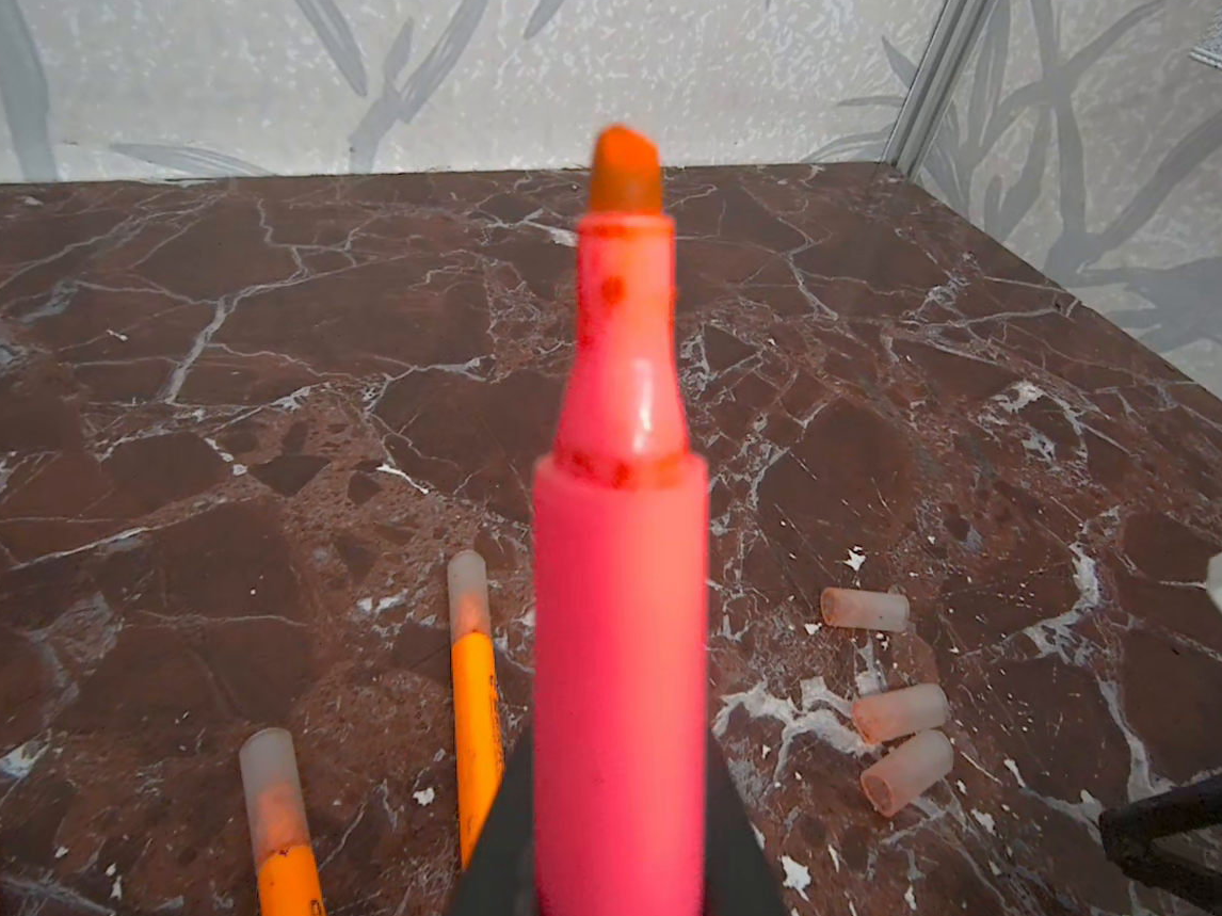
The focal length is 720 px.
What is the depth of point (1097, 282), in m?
0.69
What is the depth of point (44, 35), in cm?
44.1
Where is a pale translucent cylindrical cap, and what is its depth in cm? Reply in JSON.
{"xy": [914, 767], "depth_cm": 27.2}
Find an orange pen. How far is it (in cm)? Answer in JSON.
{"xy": [280, 842], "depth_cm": 20.9}
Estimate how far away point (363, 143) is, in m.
0.57
